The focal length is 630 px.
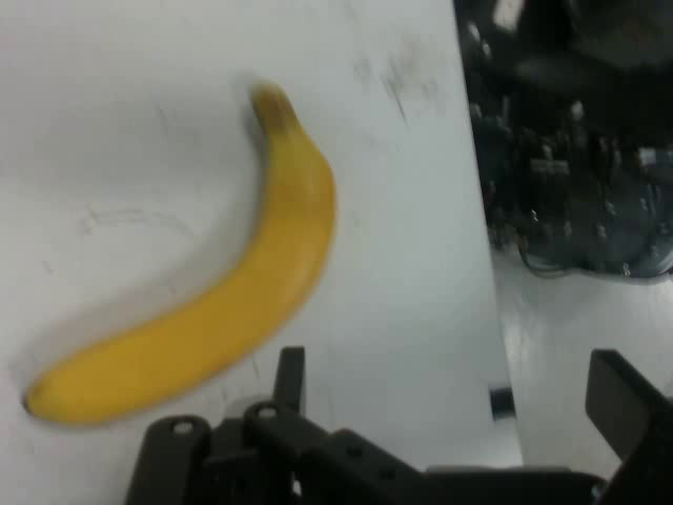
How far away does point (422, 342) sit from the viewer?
1.104ft

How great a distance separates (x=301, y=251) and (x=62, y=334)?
11.9 centimetres

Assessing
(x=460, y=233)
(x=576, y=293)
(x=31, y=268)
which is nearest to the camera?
(x=31, y=268)

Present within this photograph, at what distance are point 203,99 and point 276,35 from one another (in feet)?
0.153

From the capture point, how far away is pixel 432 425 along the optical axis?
34.2 cm

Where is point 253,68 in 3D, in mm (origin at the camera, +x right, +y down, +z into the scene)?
(-40, -88, 307)

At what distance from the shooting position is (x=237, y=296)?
293mm

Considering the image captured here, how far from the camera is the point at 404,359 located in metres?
0.335

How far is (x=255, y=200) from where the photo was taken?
1.027 feet

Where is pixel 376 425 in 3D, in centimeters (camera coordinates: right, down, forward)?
(2.1, 9.1, 33.5)

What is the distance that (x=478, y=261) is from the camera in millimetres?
338

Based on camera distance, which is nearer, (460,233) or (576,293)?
(460,233)

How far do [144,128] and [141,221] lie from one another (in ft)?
0.143

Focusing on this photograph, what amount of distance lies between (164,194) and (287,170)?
6.1 centimetres

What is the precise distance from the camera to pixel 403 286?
0.331m

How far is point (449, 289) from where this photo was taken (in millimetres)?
337

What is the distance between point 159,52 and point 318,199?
3.97 inches

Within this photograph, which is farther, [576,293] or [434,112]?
[576,293]

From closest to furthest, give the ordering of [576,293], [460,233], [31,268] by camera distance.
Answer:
[31,268], [460,233], [576,293]

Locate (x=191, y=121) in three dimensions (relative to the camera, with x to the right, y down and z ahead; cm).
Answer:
(-6.9, -6.2, 30.4)

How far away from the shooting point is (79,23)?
0.955 feet

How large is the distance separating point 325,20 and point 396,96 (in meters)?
0.050

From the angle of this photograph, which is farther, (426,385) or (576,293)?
(576,293)
